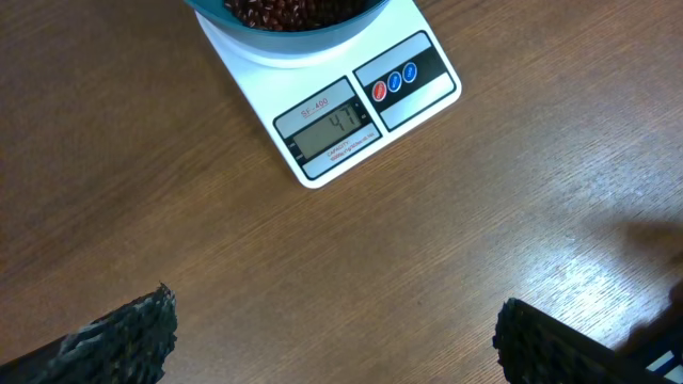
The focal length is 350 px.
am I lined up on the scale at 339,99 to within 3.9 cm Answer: Yes.
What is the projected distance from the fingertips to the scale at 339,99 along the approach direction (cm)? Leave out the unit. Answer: 20.3
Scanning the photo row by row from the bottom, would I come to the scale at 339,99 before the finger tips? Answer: No.
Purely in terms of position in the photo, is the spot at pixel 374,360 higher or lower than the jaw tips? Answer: Lower.
